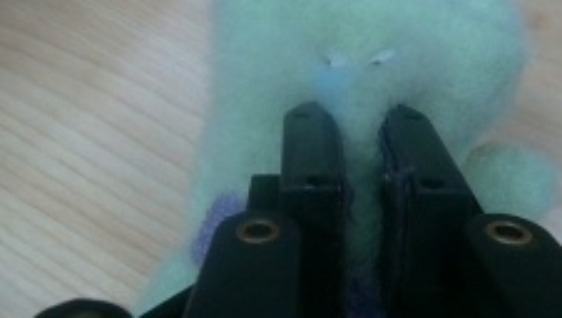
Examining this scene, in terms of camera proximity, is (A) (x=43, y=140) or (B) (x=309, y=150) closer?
(B) (x=309, y=150)

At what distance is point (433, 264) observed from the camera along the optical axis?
7.7 centimetres

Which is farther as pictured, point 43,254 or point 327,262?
point 43,254

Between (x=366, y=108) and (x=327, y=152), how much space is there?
0.077 ft

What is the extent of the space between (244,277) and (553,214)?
0.141 meters

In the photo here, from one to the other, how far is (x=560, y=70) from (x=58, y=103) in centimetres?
18.3

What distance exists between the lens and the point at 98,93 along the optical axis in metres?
0.199

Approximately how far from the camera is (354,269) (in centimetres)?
8.9

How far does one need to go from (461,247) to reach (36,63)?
18.4cm

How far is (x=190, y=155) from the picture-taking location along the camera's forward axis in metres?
0.187

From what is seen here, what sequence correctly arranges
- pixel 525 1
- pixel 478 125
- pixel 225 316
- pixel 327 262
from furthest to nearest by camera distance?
pixel 525 1
pixel 478 125
pixel 327 262
pixel 225 316

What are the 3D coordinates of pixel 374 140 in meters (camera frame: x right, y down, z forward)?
(0.018, -0.004, 0.101)

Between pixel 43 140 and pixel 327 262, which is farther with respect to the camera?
pixel 43 140

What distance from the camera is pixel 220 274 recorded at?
64 millimetres

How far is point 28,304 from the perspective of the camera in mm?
173

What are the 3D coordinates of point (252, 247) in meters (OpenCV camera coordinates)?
(-0.003, 0.011, 0.069)

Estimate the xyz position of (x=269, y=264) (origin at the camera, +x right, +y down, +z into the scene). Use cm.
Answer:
(-0.1, 1.2, 6.5)

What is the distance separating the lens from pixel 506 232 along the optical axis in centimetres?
7.2

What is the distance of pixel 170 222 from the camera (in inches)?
7.05

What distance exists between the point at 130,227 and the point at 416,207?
0.125 metres

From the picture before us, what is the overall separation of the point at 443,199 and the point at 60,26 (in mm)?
184

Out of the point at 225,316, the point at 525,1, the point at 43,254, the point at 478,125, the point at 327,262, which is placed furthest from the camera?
the point at 525,1

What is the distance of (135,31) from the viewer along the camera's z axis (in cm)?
20.8
